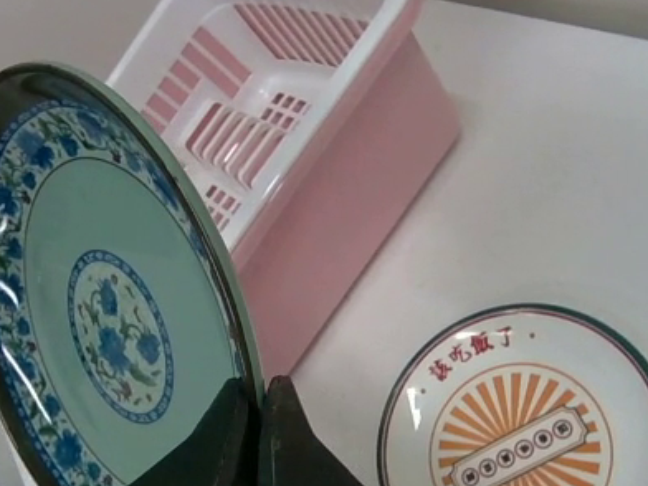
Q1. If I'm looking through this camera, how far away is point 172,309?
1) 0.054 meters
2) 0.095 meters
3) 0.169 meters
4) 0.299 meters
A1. 3

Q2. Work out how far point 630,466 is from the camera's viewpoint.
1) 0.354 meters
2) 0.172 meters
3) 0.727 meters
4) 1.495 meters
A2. 1

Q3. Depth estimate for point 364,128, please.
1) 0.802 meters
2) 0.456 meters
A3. 2

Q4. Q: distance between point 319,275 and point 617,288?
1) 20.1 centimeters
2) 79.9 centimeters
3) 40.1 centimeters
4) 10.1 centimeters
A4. 1

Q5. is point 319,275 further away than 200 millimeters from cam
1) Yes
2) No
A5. 1

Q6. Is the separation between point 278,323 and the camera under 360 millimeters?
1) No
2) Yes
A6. 1

